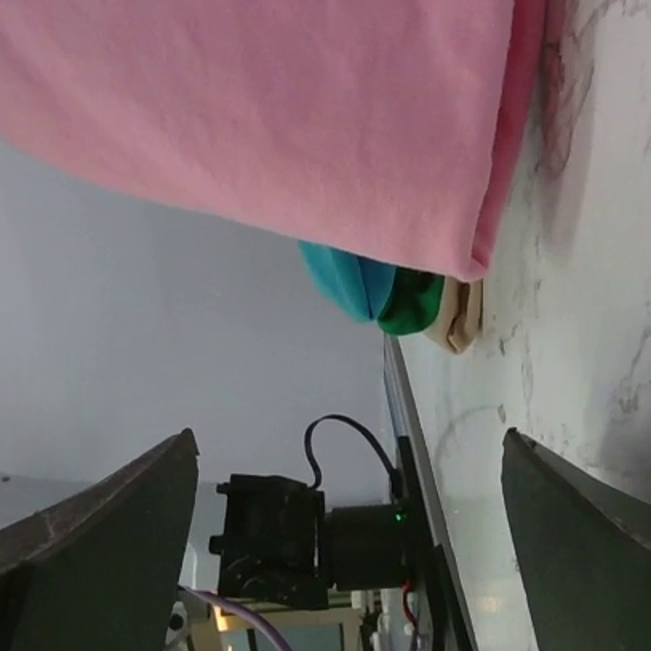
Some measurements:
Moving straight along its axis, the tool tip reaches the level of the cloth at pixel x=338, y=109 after 3.0 in.
